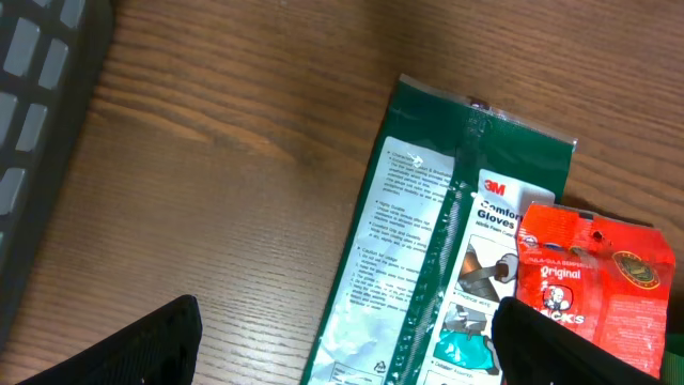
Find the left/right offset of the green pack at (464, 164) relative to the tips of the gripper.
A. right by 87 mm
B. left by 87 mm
A
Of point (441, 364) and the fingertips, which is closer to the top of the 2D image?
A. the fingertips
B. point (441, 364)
A
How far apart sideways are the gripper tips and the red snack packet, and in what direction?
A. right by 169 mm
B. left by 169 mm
A
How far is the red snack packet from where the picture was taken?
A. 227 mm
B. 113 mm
A
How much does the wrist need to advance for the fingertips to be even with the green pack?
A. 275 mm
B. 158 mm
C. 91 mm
B
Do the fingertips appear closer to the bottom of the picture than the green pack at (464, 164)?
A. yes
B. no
A
